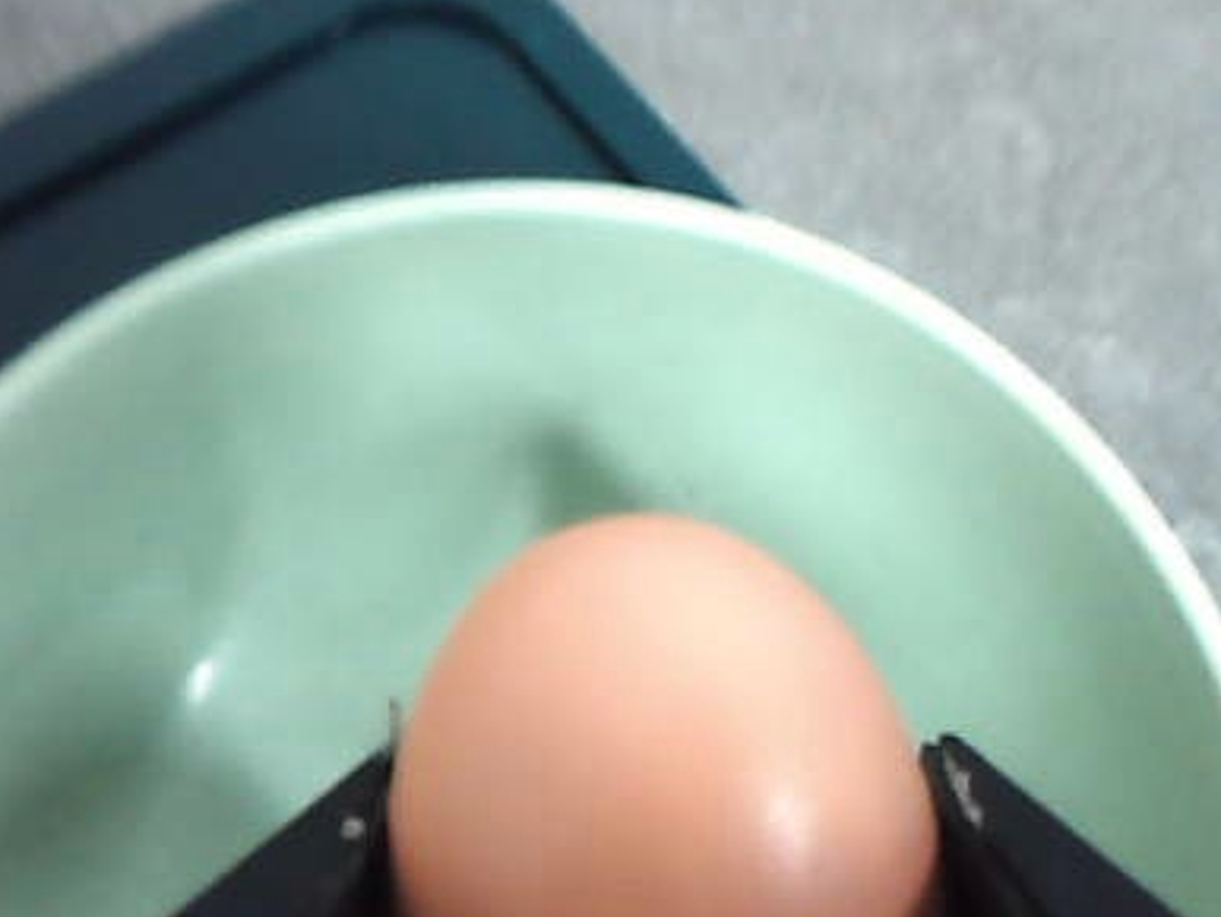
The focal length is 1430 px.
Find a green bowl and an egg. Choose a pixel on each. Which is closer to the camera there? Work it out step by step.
Green bowl: at (153, 586), depth ≈ 16.1 cm
Egg: at (665, 830), depth ≈ 9.6 cm
Comparison: 9.6 < 16.1
Closer to the camera: egg
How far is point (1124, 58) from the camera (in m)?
0.244
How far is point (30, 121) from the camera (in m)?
0.204
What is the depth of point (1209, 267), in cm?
23.1
